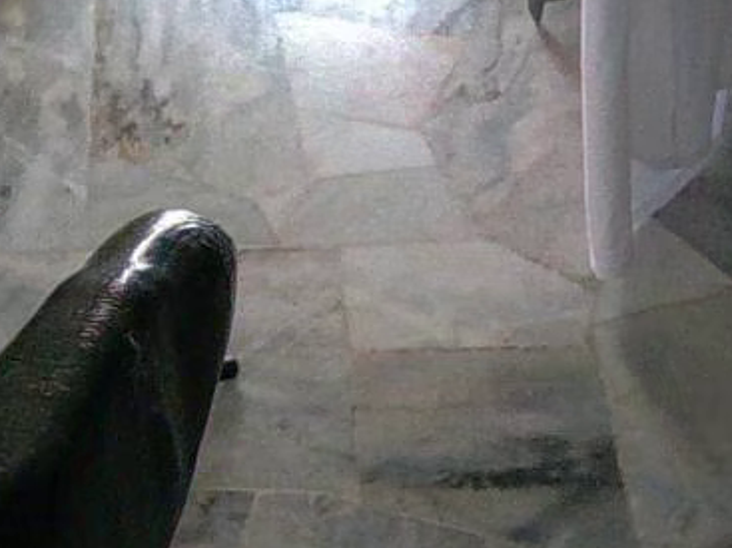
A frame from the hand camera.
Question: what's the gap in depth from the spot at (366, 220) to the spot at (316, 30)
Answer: Close to 9.8 inches.

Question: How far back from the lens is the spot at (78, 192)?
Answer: Roughly 44.6 inches from the viewpoint.

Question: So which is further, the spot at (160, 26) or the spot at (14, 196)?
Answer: The spot at (160, 26), I'd say.

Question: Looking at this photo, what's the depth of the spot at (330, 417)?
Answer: Approximately 34.2 inches.

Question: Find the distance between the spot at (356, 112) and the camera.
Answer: Close to 44.7 inches.

